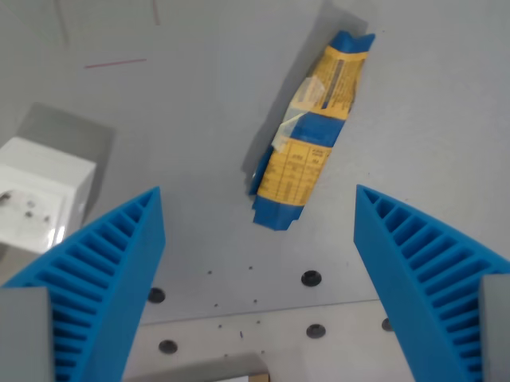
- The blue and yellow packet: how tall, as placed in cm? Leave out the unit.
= 3.5
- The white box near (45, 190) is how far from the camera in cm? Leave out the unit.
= 33.5
